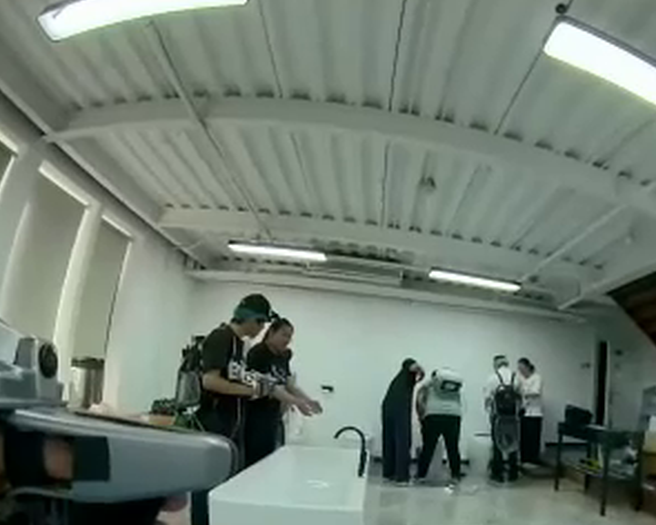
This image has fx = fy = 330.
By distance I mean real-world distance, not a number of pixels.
Measured point to point, pixel 552,98 and pixel 425,127 are two feet apart.
A straight line from pixel 597,96 to pixel 481,110 would be two feet long.
Between pixel 559,76 and pixel 550,330, the object deeper in the scene is pixel 550,330.
Of pixel 421,341 and pixel 597,96, nearest the camera position is pixel 597,96.
Pixel 481,110 appears at a camera distance of five feet.
The distance of pixel 550,330 from pixel 559,76 is about nine feet.
Seen from the camera, pixel 552,98 lies at a depth of five feet.
The estimated depth of pixel 425,127 from the camera is six feet.
